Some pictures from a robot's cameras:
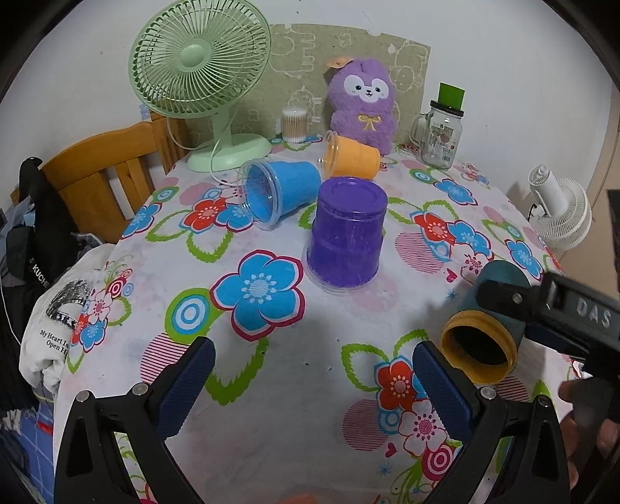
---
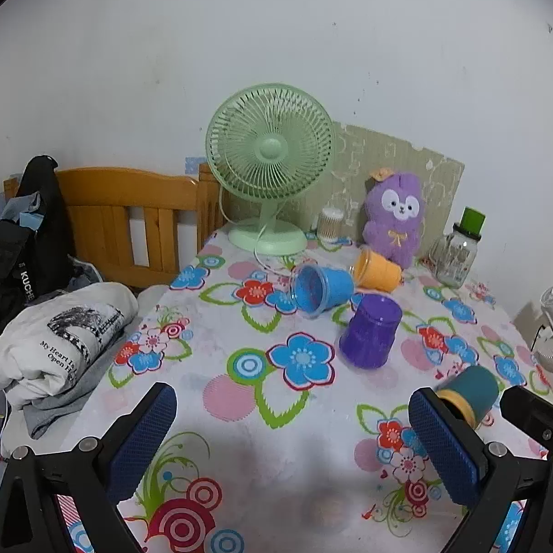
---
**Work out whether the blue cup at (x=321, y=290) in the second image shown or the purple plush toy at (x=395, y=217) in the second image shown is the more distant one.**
The purple plush toy.

